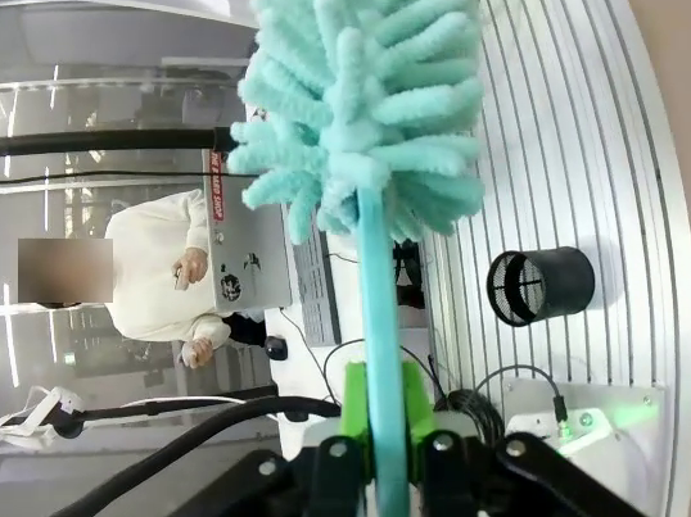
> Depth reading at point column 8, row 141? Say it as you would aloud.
thirty-one centimetres
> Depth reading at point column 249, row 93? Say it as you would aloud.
fifteen centimetres
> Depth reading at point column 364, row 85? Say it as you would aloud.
fourteen centimetres
